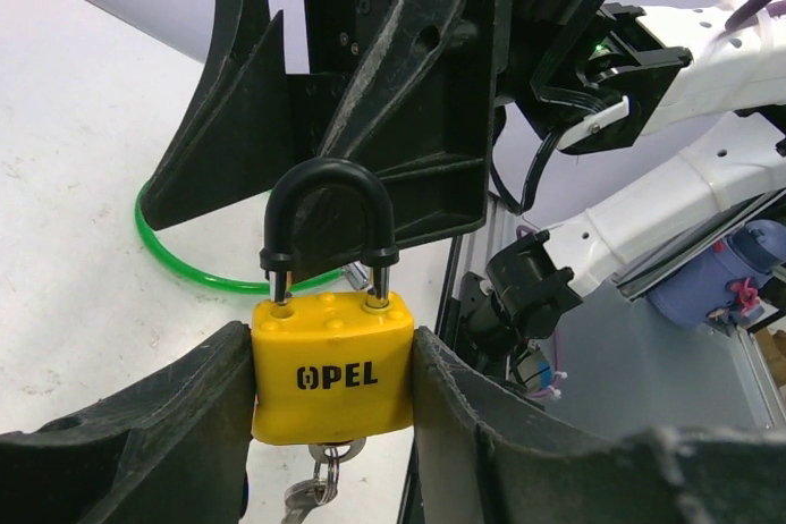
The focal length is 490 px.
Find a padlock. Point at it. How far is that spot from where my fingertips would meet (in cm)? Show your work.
Where the fingertips would meet: pixel (331, 334), depth ≈ 14.9 cm
Padlock: pixel (331, 337), depth ≈ 12.7 cm
Ahead = object depth - fingertip depth = 12.7 - 14.9 = -2.2 cm
Right of the fingertips ≈ 0.1 cm
Down from the fingertips ≈ -0.2 cm
Straight-line distance = √(ahead² + right² + down²) = √((-2.2)² + 0.1² + (-0.2)²) = 2.2 cm
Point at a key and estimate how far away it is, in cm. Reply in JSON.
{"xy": [305, 498], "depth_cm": 17.6}
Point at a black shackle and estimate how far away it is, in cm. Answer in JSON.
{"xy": [321, 172], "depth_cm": 11.9}
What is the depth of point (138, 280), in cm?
45.6
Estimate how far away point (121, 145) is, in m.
0.55
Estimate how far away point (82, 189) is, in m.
0.49
